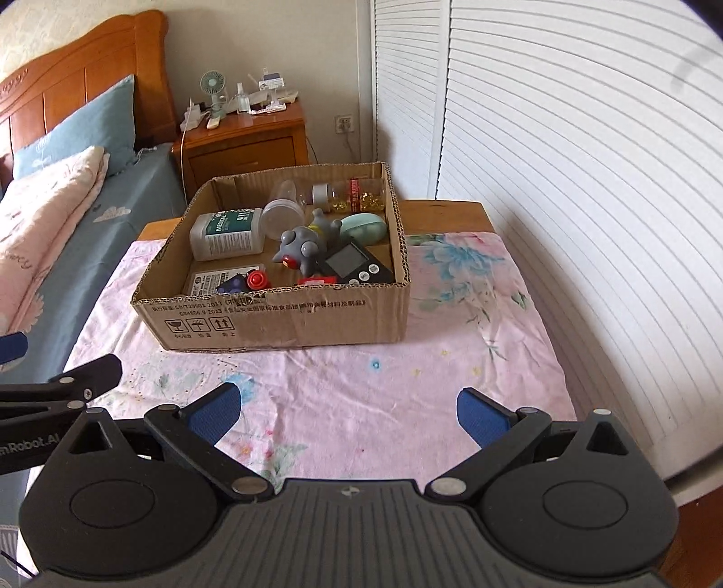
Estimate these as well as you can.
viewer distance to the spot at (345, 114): 1.369m
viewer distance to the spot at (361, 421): 0.266m
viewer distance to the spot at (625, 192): 0.271m
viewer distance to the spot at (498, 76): 0.432m
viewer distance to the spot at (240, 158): 1.052m
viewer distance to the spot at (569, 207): 0.378m
